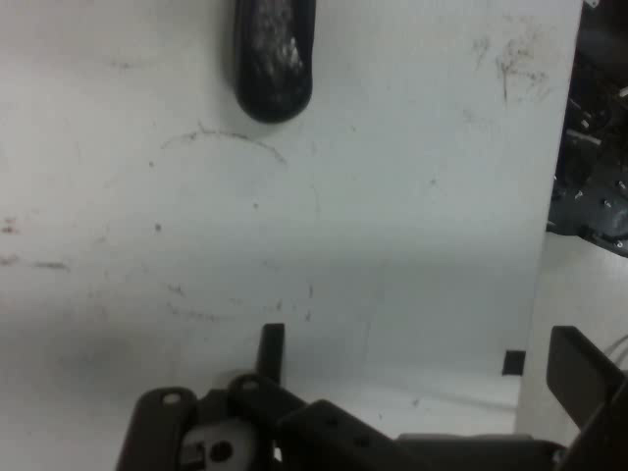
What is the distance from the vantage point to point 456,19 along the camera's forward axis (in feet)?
0.963

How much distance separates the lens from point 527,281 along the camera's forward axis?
35.4cm

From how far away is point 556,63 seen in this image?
1.022 ft

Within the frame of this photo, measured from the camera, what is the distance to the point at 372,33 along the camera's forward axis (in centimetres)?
28.8

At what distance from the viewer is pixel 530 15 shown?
0.300 m

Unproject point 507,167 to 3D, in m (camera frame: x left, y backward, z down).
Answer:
(-0.105, -0.325, -0.037)

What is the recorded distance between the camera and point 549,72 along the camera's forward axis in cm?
31.2

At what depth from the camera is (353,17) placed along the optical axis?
0.931 ft

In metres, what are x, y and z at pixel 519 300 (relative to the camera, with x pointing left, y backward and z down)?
(-0.123, -0.358, 0.040)

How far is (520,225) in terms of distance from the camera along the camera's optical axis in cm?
34.1
